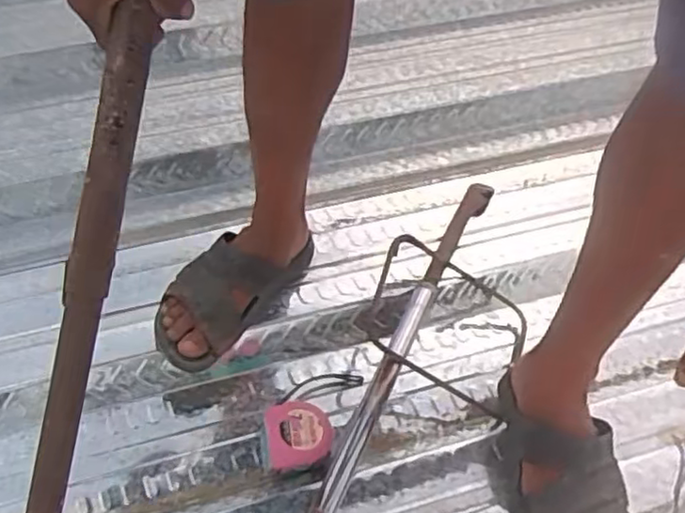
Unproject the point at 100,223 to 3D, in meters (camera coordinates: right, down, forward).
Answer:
(-0.176, -0.025, 0.452)

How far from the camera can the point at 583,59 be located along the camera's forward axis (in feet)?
4.352

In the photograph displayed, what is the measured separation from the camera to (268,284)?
802mm

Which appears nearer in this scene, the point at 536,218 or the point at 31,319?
the point at 31,319

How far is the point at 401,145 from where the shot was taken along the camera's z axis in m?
1.168

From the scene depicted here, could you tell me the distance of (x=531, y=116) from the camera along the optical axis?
1.255 meters

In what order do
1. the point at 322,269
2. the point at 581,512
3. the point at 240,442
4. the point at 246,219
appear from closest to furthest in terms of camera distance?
the point at 581,512 < the point at 240,442 < the point at 322,269 < the point at 246,219

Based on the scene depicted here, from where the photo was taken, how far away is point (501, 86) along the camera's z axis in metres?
1.238

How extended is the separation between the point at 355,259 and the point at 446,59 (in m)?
0.514

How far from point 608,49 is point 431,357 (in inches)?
30.07

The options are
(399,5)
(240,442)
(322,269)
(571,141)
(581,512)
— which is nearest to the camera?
(581,512)

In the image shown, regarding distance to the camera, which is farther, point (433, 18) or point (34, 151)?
point (433, 18)

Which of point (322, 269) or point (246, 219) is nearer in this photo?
point (322, 269)

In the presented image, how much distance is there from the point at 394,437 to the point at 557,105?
2.402 feet

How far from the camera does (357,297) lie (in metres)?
0.876

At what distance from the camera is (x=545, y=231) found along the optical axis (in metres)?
1.013

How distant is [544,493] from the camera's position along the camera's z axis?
2.253 ft

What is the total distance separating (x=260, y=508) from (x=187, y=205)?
51.0 cm

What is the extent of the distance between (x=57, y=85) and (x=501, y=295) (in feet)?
2.610

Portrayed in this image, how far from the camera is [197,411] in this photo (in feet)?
2.527

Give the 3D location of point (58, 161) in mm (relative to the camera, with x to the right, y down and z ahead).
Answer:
(-429, -146, 941)

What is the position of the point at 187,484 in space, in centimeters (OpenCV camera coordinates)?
(-17.8, 26.4, 70.4)

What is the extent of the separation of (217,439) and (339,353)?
200 mm
